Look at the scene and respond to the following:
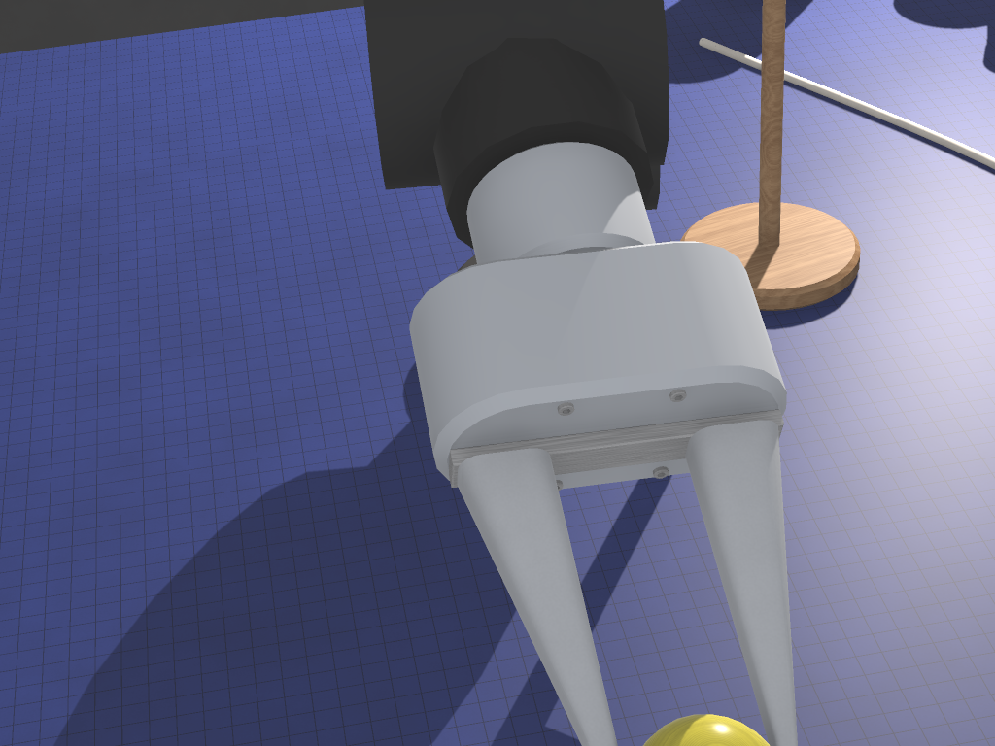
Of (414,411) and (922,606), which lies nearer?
(922,606)

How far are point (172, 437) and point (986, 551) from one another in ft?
1.346

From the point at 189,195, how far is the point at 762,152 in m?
0.376

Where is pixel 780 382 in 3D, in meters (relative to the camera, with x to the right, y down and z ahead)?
(0.086, 0.003, 0.553)

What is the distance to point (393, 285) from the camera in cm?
105.5

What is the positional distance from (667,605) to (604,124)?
0.293 m

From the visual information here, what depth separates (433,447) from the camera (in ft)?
1.801

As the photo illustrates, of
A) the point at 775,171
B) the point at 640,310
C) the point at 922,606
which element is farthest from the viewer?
the point at 775,171

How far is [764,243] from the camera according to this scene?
103.2 cm

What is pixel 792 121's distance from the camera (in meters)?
1.189

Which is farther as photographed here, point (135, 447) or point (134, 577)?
point (135, 447)

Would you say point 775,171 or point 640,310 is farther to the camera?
point 775,171

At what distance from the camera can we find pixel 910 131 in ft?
3.829

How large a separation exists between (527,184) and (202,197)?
610 millimetres

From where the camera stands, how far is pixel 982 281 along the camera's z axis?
1.017m

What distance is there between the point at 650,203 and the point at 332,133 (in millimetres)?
362

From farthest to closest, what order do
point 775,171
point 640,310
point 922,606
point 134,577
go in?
point 775,171, point 134,577, point 922,606, point 640,310

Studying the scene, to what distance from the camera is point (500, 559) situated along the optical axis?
0.525 meters

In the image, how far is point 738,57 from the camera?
126.3 cm

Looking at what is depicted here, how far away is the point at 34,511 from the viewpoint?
0.903 metres

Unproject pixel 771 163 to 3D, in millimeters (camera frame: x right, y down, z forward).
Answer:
(151, -115, 1002)

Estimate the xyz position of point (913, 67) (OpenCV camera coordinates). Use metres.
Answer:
(0.283, -0.208, 1.242)
